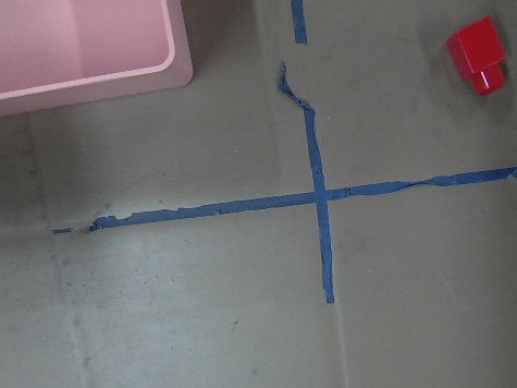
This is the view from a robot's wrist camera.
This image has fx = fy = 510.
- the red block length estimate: 5.7 cm
